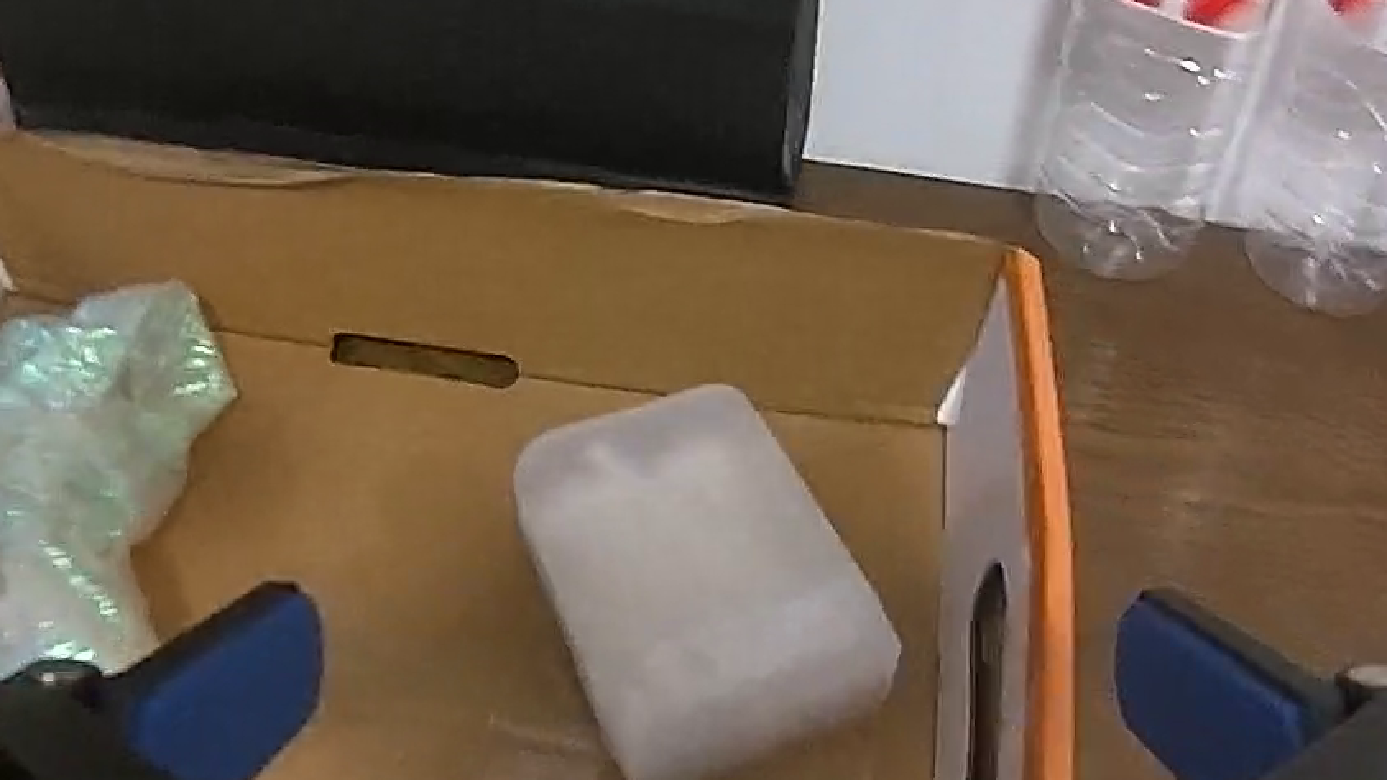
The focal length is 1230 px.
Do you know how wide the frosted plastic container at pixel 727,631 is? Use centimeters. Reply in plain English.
The frosted plastic container at pixel 727,631: about 6.4cm.
